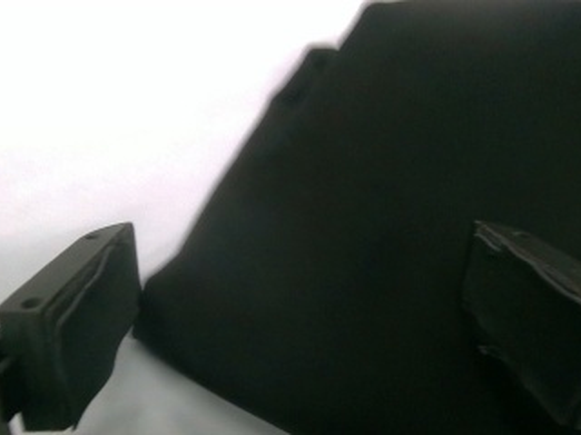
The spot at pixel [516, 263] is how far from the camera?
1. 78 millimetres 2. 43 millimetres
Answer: 1
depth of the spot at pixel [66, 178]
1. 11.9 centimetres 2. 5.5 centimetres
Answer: 1
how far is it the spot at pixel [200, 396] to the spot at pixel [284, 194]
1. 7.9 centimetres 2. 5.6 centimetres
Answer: 2
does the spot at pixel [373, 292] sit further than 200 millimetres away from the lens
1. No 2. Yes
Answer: 1
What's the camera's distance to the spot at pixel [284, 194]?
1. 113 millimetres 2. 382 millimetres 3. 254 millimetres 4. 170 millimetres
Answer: 1
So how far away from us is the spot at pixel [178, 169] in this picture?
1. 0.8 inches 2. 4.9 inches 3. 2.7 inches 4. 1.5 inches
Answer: 2
